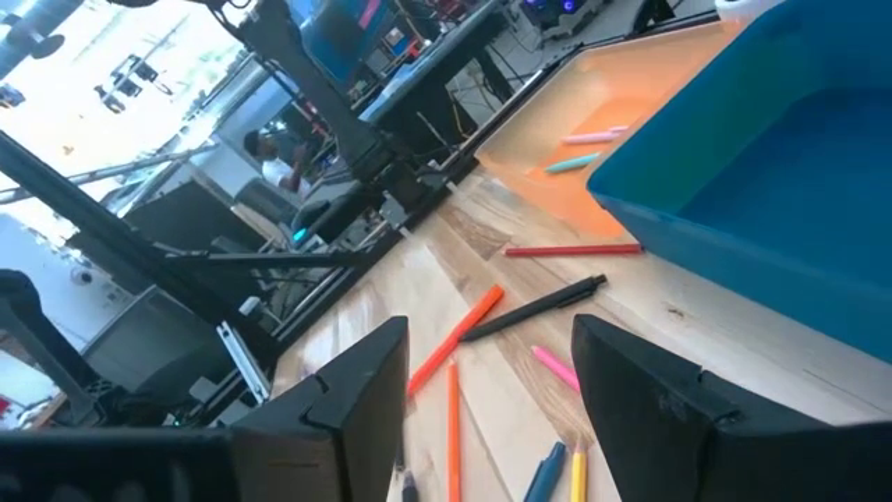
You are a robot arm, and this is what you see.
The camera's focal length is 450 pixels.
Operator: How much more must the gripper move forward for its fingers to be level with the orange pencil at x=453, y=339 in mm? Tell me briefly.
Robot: Roughly 270 mm ahead of the tips.
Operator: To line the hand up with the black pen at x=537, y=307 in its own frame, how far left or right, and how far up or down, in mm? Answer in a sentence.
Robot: It's 61 mm right and 115 mm down in the gripper's frame.
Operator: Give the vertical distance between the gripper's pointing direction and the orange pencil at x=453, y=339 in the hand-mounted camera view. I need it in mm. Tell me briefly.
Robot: It's 166 mm down.
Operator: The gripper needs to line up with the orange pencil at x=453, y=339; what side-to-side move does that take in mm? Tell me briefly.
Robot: About 7 mm left.
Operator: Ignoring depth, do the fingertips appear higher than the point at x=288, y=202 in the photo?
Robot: No.
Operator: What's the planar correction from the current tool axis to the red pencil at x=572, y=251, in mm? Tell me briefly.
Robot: Move the gripper 96 mm right and 81 mm down.
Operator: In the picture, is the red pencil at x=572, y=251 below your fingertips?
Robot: No.
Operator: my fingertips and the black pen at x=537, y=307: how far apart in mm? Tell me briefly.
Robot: Close to 267 mm.
